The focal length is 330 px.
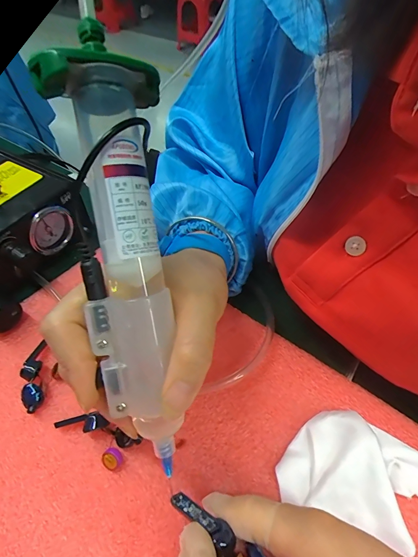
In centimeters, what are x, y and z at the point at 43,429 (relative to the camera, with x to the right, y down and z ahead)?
(-10.7, 9.8, 21.5)

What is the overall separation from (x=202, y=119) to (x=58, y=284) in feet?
0.677

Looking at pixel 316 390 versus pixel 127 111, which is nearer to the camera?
pixel 127 111

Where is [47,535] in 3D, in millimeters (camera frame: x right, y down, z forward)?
(-88, 140, 181)

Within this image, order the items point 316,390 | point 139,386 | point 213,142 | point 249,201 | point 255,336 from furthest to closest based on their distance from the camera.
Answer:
point 213,142, point 249,201, point 255,336, point 316,390, point 139,386

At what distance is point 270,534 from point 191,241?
16.7 centimetres

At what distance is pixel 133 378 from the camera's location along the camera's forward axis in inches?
5.87

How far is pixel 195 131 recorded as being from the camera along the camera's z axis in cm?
30.1

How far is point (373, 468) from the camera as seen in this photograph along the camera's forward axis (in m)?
0.179

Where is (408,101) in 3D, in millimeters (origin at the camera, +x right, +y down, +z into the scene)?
(88, -78, 147)

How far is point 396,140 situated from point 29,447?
0.915 ft

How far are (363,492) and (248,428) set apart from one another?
0.070m

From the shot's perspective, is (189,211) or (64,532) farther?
(189,211)

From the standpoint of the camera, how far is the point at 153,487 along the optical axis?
19.5cm

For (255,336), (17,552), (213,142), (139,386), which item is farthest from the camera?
(213,142)

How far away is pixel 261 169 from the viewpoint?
0.280 m

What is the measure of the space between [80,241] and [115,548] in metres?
0.241

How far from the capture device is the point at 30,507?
0.619 feet

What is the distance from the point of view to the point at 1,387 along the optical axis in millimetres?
232

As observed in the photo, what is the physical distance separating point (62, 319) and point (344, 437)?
6.56 inches

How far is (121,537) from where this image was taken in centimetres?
18.0

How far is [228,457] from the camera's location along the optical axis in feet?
0.669

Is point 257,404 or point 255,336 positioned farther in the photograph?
point 255,336
